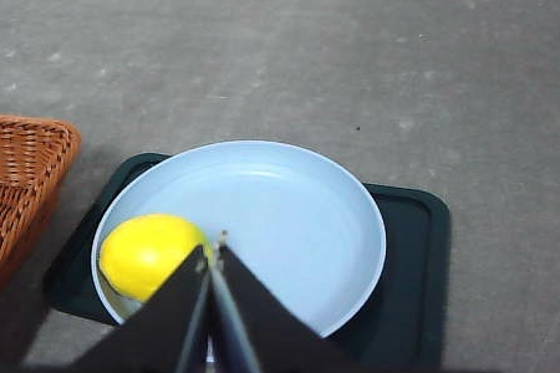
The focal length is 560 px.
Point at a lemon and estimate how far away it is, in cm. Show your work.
Location: (146, 246)
Edges: (108, 279), (189, 221)
Size in the image = sqrt((189 - 108)^2 + (279 - 221)^2) = 100 px
True size ≈ 6.2 cm
Depth = focal length * true size / size in the image = 560 * 6.2 / 100 = 34.7 cm
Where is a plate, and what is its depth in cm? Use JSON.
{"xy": [301, 220], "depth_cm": 41.1}
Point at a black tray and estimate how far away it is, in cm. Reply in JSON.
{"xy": [395, 332], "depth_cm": 34.0}
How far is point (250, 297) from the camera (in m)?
0.101
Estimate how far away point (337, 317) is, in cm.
33.1
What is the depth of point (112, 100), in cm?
59.4
